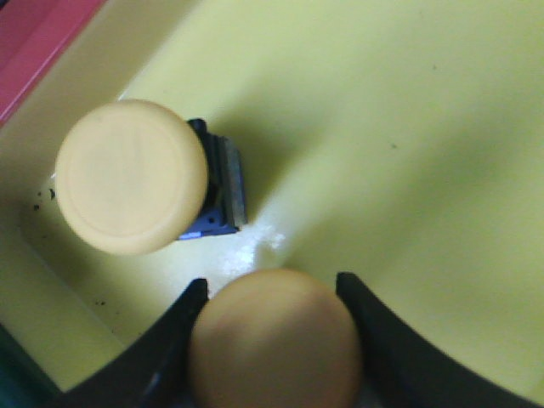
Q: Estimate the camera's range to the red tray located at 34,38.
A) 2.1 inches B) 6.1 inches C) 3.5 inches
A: B
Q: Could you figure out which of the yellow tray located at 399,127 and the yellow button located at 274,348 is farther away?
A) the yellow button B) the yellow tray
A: B
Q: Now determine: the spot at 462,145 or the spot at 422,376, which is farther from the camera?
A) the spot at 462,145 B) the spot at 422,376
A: A
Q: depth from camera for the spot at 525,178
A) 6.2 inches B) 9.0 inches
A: A
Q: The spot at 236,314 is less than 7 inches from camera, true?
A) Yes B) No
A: A
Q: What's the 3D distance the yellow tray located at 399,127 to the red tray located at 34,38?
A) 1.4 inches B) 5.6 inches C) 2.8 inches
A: B
